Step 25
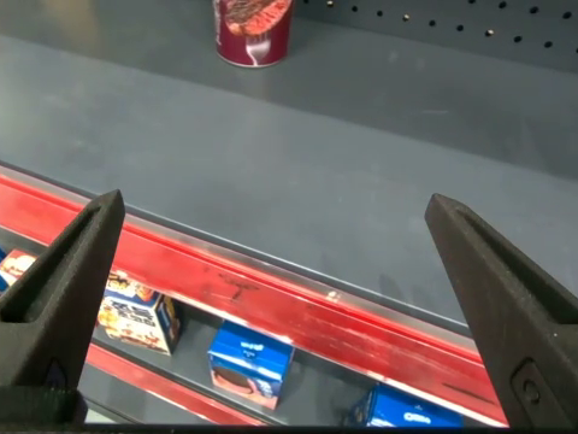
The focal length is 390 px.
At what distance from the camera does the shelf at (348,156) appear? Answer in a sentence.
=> The camera is 31.2 cm from the shelf at (348,156).
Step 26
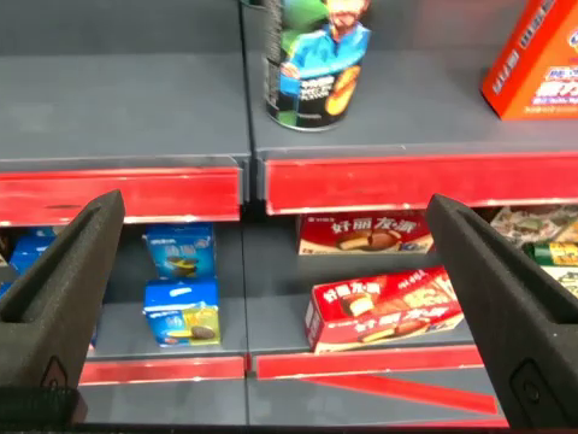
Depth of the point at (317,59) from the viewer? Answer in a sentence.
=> It's about 26.9 cm away.
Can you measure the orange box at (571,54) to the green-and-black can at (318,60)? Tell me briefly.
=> Around 17.8 cm, point to point.
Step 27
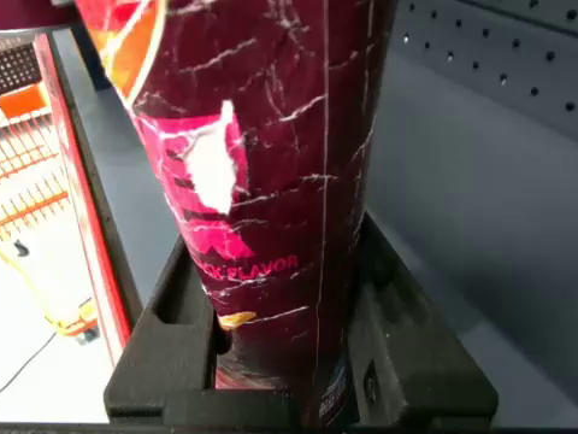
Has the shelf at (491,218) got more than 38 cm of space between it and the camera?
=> no
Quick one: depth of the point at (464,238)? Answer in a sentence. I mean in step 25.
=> The point at (464,238) sits about 10.6 cm away.
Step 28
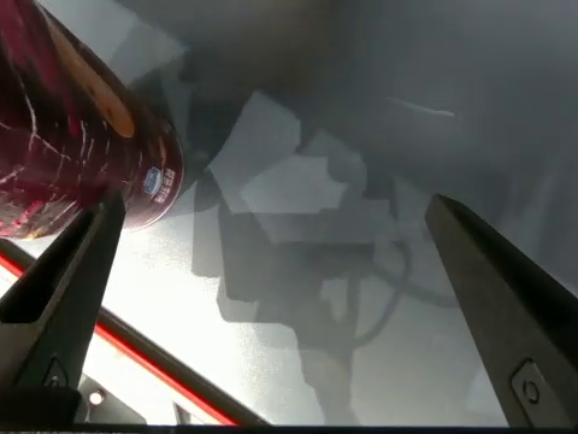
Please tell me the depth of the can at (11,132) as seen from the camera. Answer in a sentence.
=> It's about 7.5 cm away.
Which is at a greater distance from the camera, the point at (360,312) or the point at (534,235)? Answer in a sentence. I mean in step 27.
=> I think the point at (534,235).
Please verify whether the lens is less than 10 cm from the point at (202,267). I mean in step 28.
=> no
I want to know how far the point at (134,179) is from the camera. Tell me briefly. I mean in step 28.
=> Maybe 13.8 cm.
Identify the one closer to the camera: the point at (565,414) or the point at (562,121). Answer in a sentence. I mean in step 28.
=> The point at (565,414) is in front.
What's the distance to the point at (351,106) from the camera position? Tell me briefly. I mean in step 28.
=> Depth: 23.2 cm.
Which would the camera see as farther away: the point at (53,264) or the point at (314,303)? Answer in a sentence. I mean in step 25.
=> It would be the point at (314,303).
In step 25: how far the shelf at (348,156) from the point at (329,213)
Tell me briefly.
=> approx 6.1 cm
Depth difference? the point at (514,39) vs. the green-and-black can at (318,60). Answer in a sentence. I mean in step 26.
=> The point at (514,39) sits 4.1 cm further back.
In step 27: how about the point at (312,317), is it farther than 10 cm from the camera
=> no
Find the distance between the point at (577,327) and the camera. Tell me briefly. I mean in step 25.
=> Estimated at 8.1 cm.
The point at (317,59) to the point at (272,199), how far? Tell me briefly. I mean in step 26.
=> approx 10.4 cm
